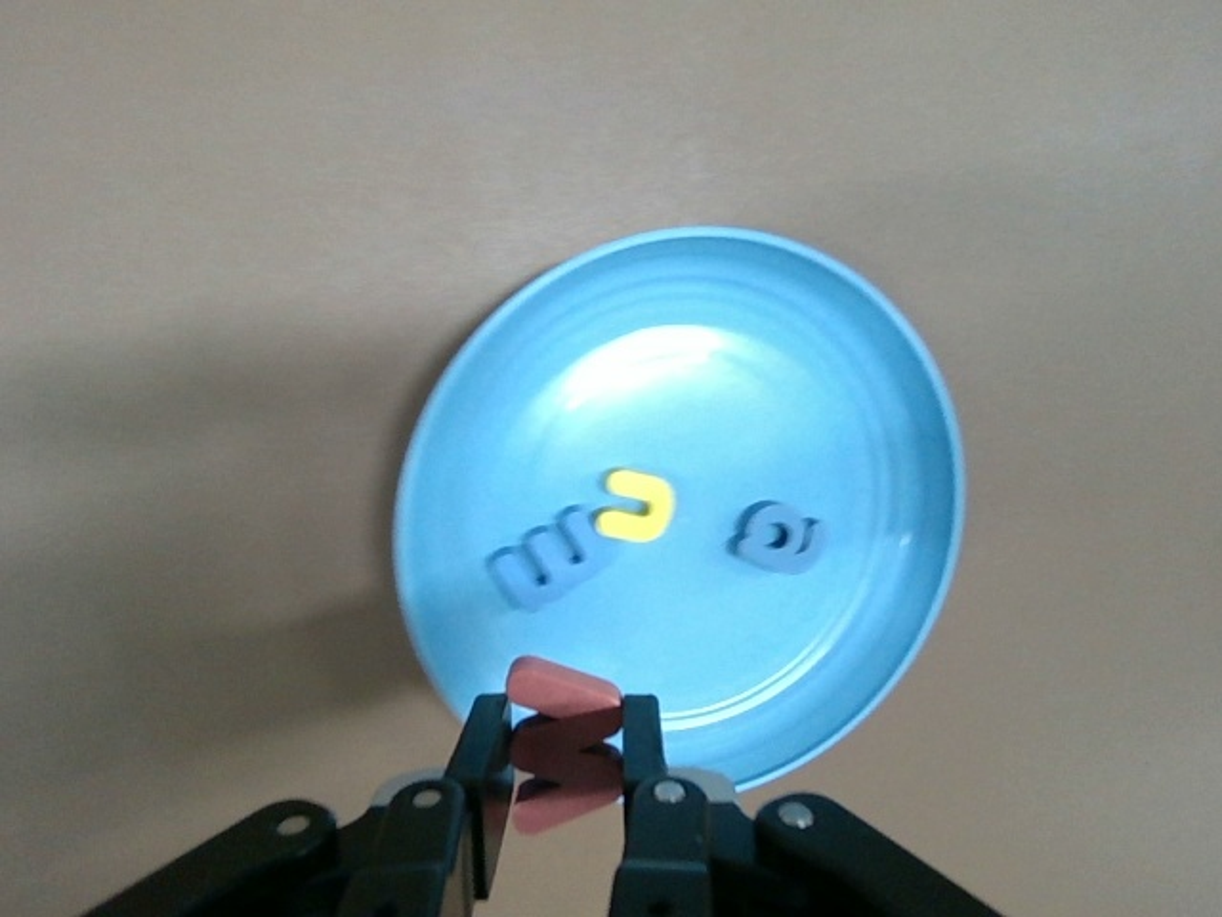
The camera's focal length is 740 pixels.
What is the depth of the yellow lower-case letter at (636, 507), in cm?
24.7
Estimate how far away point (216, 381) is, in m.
0.223
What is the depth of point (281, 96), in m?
0.214
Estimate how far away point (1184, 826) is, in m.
0.360
